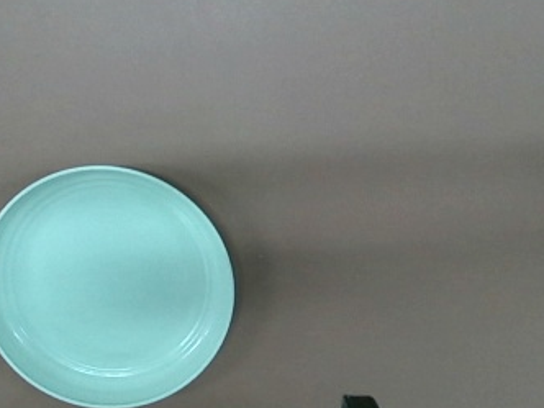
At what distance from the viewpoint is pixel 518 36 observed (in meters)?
0.485

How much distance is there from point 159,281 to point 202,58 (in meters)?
0.178

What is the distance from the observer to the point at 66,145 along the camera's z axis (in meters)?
0.474

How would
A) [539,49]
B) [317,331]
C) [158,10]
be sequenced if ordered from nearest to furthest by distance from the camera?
1. [158,10]
2. [539,49]
3. [317,331]

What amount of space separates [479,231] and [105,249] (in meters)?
0.293

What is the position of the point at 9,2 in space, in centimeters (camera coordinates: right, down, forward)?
(-19.5, -15.0, 44.4)

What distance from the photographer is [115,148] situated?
47.8 centimetres

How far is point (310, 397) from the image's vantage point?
0.544 m

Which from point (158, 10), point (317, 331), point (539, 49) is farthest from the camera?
point (317, 331)

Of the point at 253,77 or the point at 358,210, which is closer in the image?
the point at 253,77

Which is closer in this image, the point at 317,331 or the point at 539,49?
the point at 539,49

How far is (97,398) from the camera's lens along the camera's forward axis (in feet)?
1.664

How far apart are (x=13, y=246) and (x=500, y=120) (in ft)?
1.267

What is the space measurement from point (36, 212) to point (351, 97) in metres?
0.257

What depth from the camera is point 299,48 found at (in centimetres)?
47.2

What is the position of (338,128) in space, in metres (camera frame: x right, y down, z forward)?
(0.049, -0.058, 0.490)

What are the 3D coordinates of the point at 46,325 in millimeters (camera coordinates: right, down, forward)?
(-183, 99, 503)

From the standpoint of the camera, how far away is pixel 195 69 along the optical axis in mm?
469

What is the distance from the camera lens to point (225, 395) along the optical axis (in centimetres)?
53.8

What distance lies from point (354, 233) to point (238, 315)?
11.4 cm

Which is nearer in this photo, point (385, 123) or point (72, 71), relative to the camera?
point (72, 71)

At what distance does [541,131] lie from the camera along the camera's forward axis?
0.504 meters

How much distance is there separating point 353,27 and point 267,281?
0.207 m
